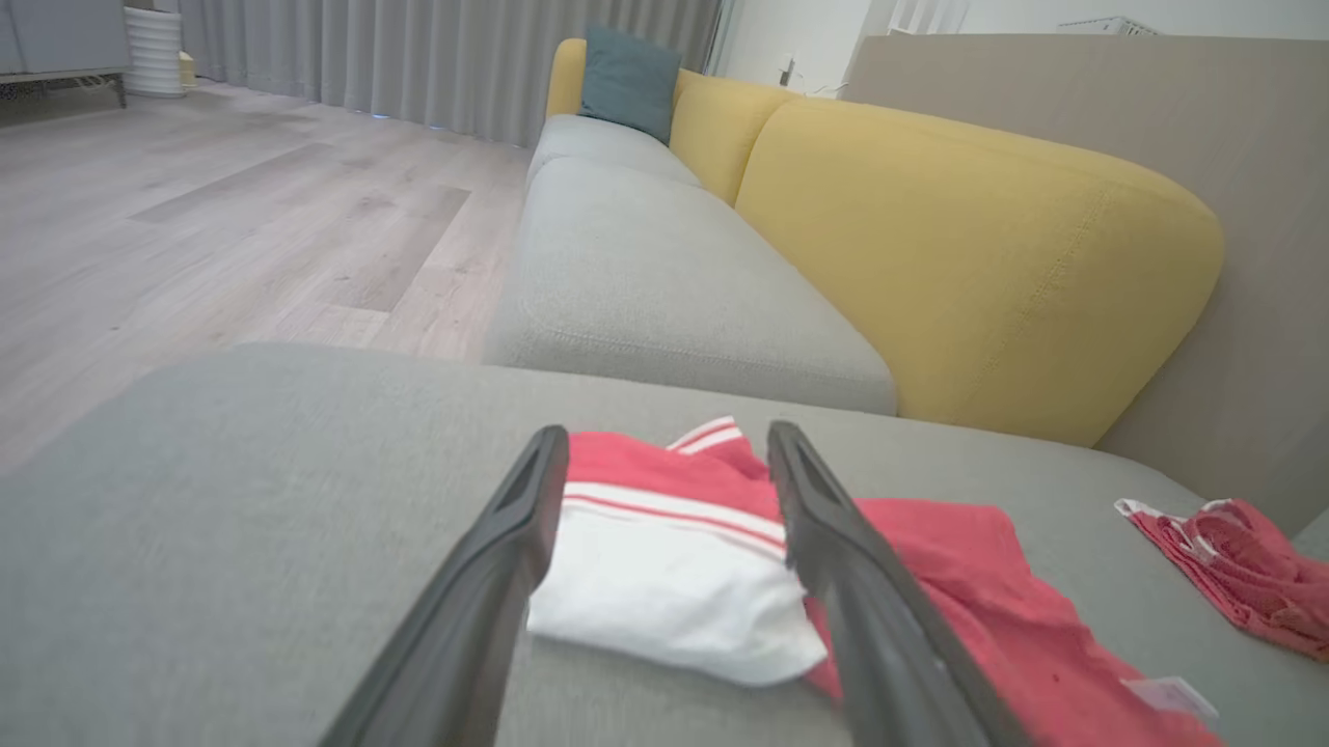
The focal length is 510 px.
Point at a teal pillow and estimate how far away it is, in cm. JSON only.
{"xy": [629, 79], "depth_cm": 239.4}
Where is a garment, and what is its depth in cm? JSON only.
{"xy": [1216, 548], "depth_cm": 41.4}
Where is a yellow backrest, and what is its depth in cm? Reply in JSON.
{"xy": [1008, 252], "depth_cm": 63.8}
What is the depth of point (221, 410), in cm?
31.0
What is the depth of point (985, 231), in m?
0.675
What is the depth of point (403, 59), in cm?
297.5
